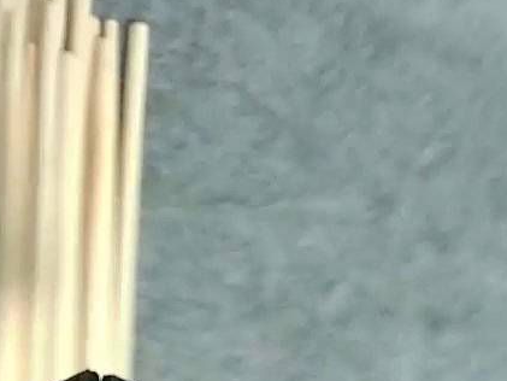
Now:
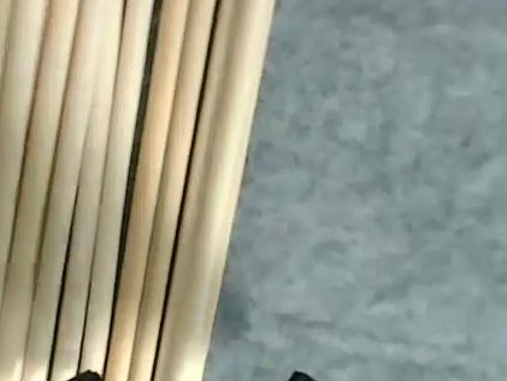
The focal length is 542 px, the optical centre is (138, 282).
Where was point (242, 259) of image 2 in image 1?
[170, 379]
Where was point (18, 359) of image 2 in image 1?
out of view
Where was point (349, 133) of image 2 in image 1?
[232, 279]
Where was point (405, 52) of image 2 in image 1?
[260, 221]
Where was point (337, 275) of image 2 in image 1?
[243, 380]
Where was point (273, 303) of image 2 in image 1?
out of view
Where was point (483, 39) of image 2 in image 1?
[314, 204]
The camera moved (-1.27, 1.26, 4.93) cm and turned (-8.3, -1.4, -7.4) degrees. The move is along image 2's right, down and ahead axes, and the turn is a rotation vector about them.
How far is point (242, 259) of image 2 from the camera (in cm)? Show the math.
Same point in image 1: (170, 379)
Lens distortion: small
With the camera's turn undone = (170, 379) rotated by (8.3, 1.4, 7.4) degrees = (175, 304)
Parallax in x = 175 − 242 = -67 px
Pixels from centre = 175 − 138 = 37 px
Depth = (focal length × move right − pixels from centre × move ahead) ÷ parallax = (542 × (-1.27) − 37 × 4.93) ÷ (-67) = (-688.34 − 182.41) ÷ (-67) = -870.75 ÷ (-67) = 13.0 cm
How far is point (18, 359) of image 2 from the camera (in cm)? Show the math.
Same point in image 1: out of view, so can't triangulate
Estimated depth ≈ 12.9 cm
